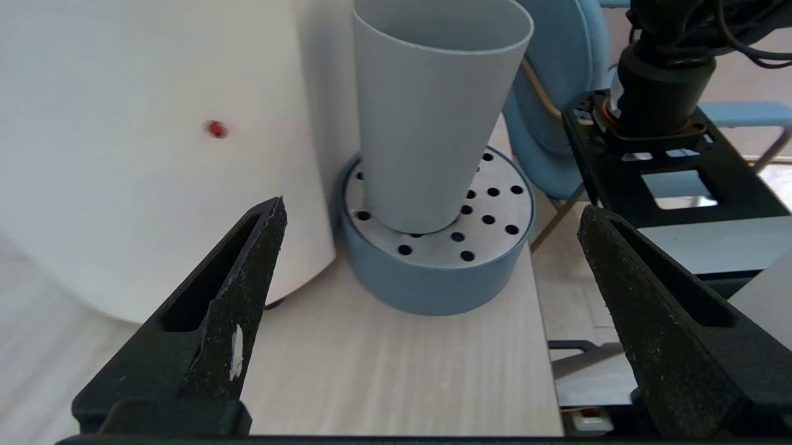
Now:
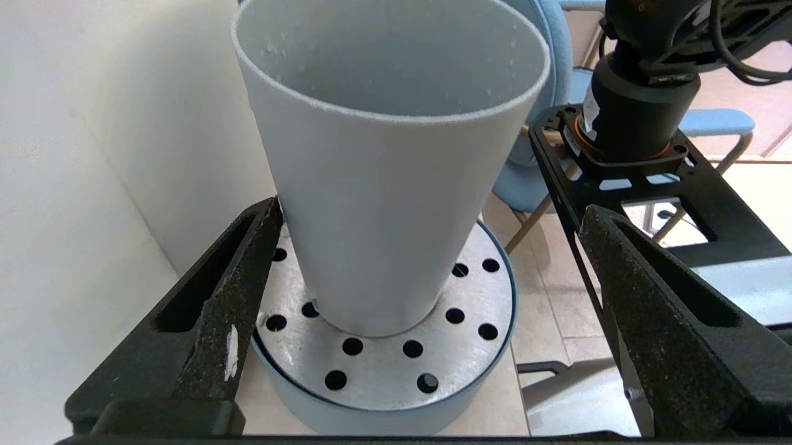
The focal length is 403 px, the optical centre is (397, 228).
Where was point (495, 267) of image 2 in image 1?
[520, 191]
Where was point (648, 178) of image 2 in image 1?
[668, 152]
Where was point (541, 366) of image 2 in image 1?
[570, 344]
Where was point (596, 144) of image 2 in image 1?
[620, 121]
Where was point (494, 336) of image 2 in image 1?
[516, 232]
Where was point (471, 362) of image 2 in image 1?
[500, 247]
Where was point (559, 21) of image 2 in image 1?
[595, 16]
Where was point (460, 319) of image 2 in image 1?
[492, 221]
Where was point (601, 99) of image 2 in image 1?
[624, 81]
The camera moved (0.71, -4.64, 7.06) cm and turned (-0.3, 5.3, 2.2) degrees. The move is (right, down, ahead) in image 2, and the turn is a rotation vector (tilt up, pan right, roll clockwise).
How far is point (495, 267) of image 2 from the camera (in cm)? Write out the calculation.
Match in image 1: (520, 191)
Lens distortion: small
With the camera's turn undone = (520, 191) rotated by (0.3, -5.3, -2.2) degrees = (479, 186)
Disparity in y = 186 - 267 = -81 px
Pixels from centre = 186 - 228 = -42 px
Depth = (focal length · move down - pixels from centre · move ahead) / disparity = (403 · (-4.64) - (-42) · 7.06) / (-81) = (-1869.92 - (-296.52)) / (-81) = -1573.4 / (-81) = 19.4 cm
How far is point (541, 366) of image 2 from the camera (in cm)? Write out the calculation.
Match in image 1: (570, 344)
Lens distortion: small
With the camera's turn undone = (570, 344) rotated by (0.3, -5.3, -2.2) degrees = (531, 332)
Disparity in y = 332 - 366 = -34 px
Pixels from centre = 332 - 228 = 104 px
Depth = (focal length · move down - pixels from centre · move ahead) / disparity = (403 · (-4.64) - 104 · 7.06) / (-34) = (-1869.92 - 734.24) / (-34) = -2604.16 / (-34) = 76.6 cm
